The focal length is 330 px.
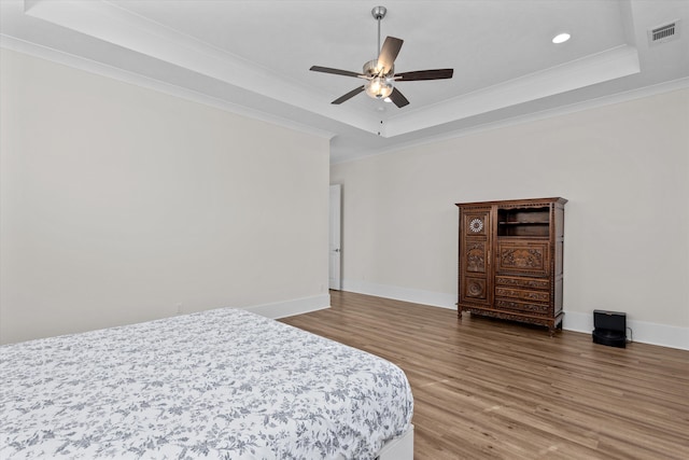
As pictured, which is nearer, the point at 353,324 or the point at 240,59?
the point at 240,59

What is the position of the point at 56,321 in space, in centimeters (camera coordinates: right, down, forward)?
(-268, 85, 305)

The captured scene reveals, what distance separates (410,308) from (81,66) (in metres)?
5.19

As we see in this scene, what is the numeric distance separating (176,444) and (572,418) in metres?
2.49

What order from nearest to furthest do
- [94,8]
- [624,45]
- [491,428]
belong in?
[491,428], [94,8], [624,45]

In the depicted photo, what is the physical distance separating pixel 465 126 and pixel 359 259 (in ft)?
10.8

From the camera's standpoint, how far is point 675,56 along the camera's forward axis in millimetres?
3176

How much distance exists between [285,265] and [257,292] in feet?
1.93

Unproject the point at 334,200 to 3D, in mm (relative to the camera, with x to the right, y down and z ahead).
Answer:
(-229, -652, 7352)

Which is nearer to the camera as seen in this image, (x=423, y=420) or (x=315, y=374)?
(x=315, y=374)

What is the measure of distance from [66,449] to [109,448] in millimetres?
131

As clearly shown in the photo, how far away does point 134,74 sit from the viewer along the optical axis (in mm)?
3480

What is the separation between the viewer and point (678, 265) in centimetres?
367

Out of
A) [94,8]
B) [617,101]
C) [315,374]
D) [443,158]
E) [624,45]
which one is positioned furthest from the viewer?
[443,158]

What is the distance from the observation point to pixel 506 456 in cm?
188

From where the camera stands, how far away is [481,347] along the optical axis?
361 centimetres

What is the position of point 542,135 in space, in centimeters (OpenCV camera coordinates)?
(277, -133, 460)

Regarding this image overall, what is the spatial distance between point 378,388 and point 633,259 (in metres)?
4.08

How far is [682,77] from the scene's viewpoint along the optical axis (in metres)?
3.58

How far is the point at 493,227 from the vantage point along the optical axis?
4.53 meters

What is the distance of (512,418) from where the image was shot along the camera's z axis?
2.25 meters

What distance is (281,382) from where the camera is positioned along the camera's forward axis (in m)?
1.48

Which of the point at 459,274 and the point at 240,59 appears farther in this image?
the point at 459,274
